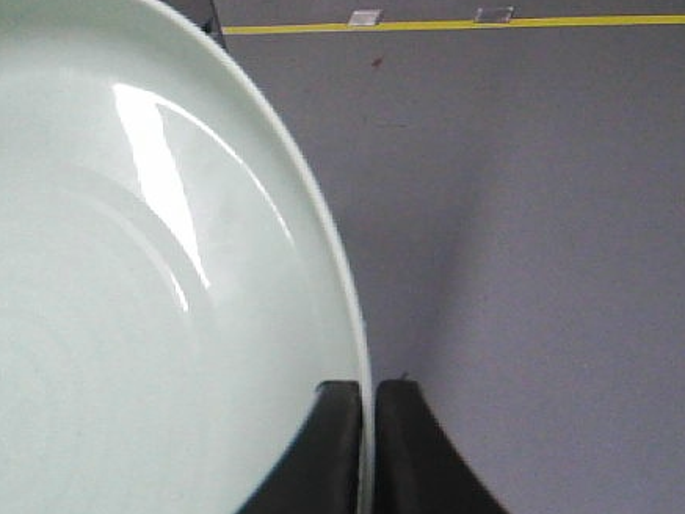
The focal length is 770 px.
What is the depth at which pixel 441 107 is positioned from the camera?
2162mm

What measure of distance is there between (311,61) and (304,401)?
8.024 feet

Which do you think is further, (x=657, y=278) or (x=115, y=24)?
(x=657, y=278)

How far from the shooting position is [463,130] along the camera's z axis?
2.06 meters

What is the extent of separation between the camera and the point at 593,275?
5.148 feet

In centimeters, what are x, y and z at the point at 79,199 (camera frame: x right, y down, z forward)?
(-5.8, -1.3, 17.5)

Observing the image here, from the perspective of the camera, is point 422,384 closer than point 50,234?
No

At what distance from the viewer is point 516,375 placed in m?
1.42

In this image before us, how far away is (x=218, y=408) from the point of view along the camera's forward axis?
161 mm

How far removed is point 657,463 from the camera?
1237 millimetres

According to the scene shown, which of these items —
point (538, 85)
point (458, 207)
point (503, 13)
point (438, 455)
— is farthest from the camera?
point (503, 13)

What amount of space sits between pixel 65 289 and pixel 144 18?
6.1 centimetres

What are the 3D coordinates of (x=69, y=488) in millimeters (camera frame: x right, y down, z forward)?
(-56, 48, 164)

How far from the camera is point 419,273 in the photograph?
166.6 cm

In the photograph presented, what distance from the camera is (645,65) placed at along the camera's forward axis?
213.5cm

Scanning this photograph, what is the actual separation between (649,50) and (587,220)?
30.87 inches

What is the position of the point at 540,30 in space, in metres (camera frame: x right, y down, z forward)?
(0.617, -0.710, 2.400)

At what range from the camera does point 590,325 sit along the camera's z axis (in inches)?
57.99

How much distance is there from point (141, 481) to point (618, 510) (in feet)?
3.87

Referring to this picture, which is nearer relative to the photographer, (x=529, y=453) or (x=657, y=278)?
(x=529, y=453)

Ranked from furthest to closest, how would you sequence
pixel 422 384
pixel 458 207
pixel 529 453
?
pixel 458 207 → pixel 422 384 → pixel 529 453

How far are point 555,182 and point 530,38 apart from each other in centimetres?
75.6

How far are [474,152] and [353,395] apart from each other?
1.91 m
